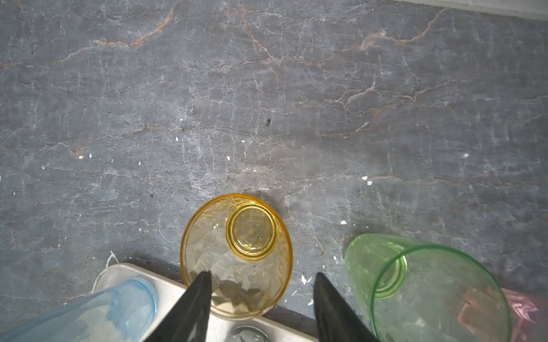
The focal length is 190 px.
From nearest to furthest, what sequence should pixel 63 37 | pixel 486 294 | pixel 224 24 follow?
pixel 486 294
pixel 224 24
pixel 63 37

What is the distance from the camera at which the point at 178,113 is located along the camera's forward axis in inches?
9.89

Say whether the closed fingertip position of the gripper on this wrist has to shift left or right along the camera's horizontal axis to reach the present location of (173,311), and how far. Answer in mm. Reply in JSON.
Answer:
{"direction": "left", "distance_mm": 28}

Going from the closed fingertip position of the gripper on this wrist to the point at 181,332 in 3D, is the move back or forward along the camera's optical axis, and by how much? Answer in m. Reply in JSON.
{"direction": "back", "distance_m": 0.038}

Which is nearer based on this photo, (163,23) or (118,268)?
(118,268)

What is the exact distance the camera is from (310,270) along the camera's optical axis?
8.62 inches

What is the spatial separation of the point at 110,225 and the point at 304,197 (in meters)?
0.249

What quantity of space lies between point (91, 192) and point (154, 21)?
0.770 feet

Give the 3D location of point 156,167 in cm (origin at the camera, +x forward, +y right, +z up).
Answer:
(24.8, -13.6, 0.5)

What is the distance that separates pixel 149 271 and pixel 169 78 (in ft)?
0.756

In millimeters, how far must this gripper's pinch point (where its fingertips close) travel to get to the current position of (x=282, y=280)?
49

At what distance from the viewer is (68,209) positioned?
256 mm

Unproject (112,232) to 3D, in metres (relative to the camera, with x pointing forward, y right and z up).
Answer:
(0.247, -0.191, -0.074)

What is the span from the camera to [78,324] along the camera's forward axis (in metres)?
0.148

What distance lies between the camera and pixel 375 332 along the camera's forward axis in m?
0.126

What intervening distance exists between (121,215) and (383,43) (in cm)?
38.3

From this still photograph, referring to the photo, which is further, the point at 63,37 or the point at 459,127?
the point at 63,37

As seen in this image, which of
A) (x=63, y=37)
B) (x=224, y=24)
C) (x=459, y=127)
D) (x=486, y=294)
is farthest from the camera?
(x=63, y=37)

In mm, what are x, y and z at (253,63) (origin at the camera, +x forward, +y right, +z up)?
(246, -11, 130)

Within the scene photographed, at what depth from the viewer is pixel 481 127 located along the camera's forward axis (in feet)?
0.699

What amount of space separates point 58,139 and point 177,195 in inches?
7.54

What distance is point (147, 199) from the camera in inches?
9.68

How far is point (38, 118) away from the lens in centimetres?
27.4

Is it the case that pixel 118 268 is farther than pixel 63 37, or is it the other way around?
pixel 63 37

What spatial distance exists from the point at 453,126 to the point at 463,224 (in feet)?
0.334

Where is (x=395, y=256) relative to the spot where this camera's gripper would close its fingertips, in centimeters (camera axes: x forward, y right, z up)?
(3.6, 9.2, -0.3)

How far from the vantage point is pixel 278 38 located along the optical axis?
0.245 metres
